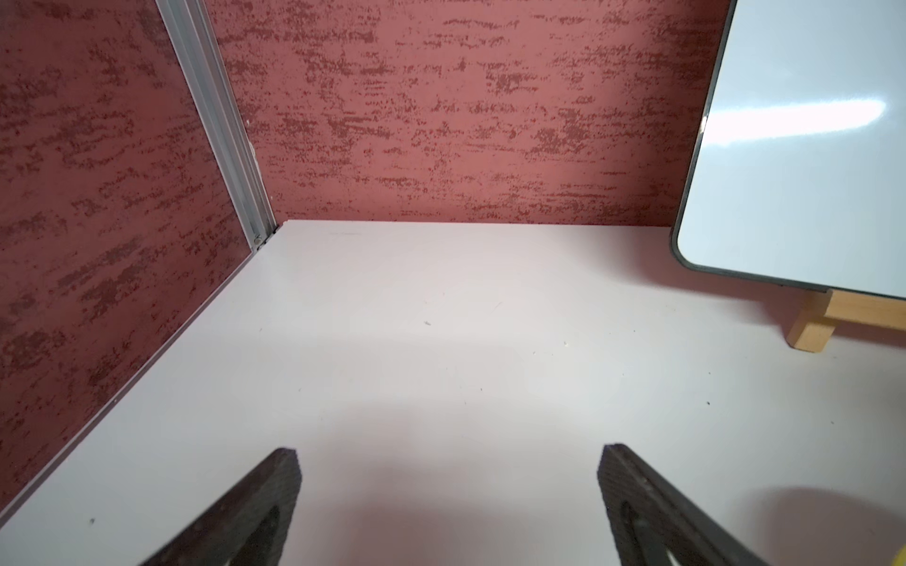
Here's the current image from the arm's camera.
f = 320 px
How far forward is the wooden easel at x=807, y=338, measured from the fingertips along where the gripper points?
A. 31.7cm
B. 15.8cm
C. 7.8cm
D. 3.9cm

B

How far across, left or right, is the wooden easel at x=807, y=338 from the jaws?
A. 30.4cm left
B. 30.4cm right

B

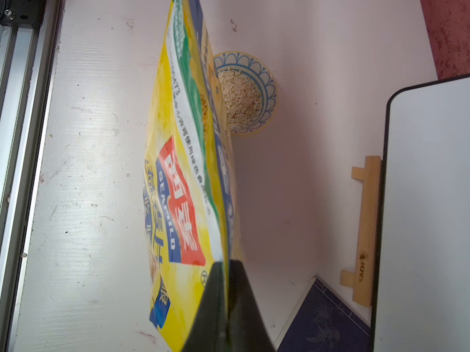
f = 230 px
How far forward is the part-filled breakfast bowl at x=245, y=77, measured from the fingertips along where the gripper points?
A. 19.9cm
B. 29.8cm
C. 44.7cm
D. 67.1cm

B

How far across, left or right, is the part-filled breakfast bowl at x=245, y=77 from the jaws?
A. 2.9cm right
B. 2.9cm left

A

